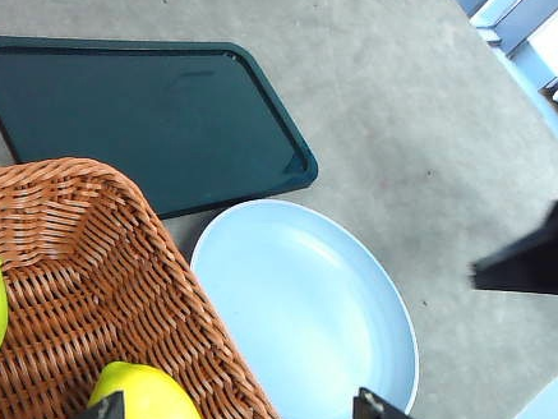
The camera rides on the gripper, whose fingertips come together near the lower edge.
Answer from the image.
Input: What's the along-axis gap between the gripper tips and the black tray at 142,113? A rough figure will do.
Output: 37 centimetres or so.
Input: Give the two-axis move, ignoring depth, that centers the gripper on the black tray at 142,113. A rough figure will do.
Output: I'd say 8 centimetres to the left and 4 centimetres up.
